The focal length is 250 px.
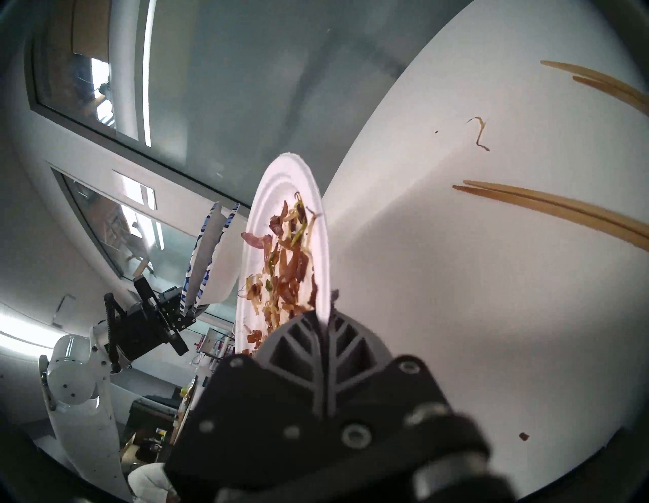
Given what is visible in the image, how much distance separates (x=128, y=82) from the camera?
823 mm

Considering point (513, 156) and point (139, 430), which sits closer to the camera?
point (513, 156)

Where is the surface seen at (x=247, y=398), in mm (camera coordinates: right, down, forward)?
(-19, 40, 60)

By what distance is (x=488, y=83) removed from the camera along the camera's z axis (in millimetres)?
237

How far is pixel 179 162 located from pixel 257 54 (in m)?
0.701

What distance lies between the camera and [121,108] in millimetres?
937

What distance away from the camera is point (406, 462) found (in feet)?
0.137

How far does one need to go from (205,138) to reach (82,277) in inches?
140.95

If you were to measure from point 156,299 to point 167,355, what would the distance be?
6065mm

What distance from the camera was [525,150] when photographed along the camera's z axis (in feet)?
0.542

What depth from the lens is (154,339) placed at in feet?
1.101

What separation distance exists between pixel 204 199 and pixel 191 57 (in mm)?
662

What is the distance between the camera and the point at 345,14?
1.823 ft

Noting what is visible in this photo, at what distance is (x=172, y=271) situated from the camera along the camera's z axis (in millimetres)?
2857

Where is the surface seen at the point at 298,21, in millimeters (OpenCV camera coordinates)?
(-61, -618, 593)

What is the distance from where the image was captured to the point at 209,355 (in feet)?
14.506

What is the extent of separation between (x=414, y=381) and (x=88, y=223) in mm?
3352

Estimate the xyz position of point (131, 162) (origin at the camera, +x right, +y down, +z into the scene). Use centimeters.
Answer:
(-96.5, -42.3, 113.1)

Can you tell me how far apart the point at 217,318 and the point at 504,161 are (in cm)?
462.2

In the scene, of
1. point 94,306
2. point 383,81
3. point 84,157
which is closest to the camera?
point 383,81

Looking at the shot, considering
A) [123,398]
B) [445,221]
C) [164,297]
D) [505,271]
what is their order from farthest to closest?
[123,398] > [164,297] > [445,221] > [505,271]

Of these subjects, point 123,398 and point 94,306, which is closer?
point 94,306

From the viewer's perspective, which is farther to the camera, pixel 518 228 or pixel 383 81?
pixel 383 81
